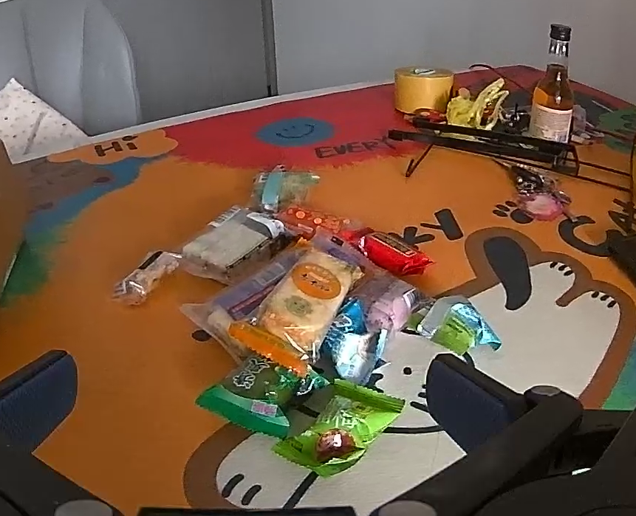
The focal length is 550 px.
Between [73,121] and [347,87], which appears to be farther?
[73,121]

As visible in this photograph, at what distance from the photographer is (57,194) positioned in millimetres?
543

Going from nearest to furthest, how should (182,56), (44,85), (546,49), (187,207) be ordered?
(187,207)
(546,49)
(44,85)
(182,56)

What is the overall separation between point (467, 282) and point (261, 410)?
7.85 inches

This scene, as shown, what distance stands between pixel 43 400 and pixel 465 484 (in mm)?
89

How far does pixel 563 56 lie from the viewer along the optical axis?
0.561m

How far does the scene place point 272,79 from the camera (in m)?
2.249

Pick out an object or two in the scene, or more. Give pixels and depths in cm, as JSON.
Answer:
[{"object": "tape roll", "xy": [422, 89], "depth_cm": 67.9}, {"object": "black stand", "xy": [489, 139], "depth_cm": 61.3}, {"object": "small brown bottle", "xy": [552, 99], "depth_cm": 58.5}, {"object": "green packet", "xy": [339, 427], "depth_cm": 27.2}]

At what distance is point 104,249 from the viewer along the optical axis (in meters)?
0.455

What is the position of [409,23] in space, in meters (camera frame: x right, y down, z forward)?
(0.247, -0.593, 1.314)

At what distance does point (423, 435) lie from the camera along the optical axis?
0.974 ft

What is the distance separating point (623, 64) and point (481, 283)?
0.650m

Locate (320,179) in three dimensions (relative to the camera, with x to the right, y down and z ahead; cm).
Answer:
(0.3, -7.9, 55.5)

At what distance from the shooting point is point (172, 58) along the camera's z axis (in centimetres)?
201.8

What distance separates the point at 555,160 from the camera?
0.552m

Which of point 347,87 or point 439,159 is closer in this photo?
point 439,159

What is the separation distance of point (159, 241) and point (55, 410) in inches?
14.28

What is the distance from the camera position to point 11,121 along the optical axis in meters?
1.034
